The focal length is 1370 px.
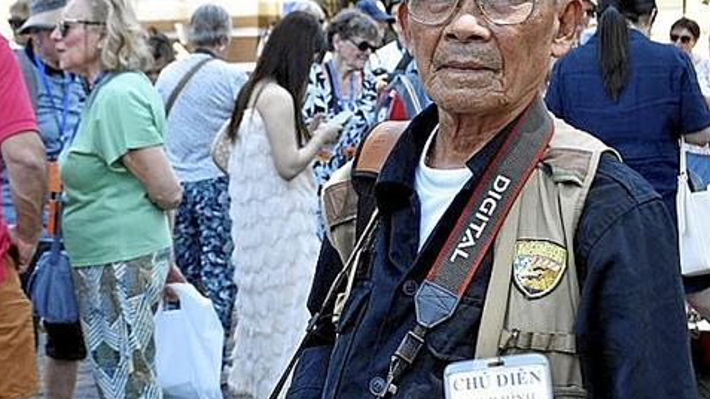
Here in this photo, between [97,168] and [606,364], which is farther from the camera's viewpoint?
[97,168]

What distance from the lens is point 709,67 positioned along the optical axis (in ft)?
36.2

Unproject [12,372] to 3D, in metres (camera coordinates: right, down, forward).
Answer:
(-1.09, 0.55, 4.31)

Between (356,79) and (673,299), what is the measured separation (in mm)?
5945

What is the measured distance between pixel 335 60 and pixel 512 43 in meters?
5.47

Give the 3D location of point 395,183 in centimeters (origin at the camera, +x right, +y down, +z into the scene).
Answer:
(7, -3, 230)

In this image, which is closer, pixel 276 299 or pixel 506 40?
pixel 506 40

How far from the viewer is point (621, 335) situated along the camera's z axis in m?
1.98

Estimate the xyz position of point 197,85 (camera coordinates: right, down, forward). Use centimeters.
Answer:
(-87, -63, 752)

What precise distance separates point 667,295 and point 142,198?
3116mm

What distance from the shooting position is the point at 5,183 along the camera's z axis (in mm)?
6765

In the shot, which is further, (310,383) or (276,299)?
(276,299)

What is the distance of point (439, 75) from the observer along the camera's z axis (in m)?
2.24

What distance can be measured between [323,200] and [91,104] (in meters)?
2.49

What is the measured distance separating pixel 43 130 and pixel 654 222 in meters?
5.24

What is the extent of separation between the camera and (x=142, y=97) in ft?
15.7

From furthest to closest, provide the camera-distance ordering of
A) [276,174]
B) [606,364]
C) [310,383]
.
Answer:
1. [276,174]
2. [310,383]
3. [606,364]

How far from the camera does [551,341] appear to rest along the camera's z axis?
2.04m

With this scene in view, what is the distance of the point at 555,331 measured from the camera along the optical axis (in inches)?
80.2

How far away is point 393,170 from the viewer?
2323mm

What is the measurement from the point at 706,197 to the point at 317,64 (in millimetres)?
2320

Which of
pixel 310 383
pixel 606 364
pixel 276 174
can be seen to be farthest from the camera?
pixel 276 174

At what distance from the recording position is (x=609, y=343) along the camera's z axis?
1.99 metres
